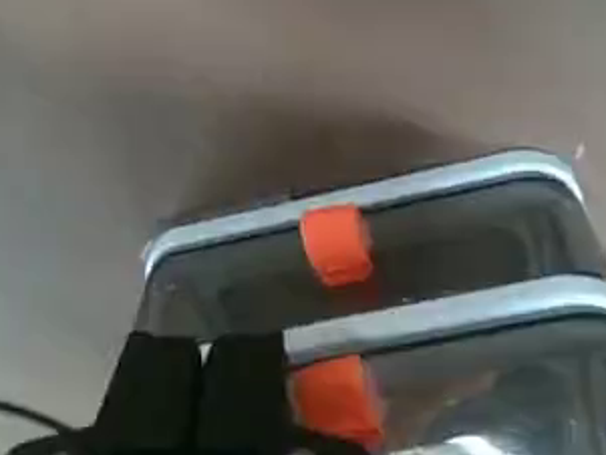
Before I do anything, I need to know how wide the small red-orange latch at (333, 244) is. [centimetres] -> 1.6 cm
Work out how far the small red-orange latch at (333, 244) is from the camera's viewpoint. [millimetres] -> 197 mm
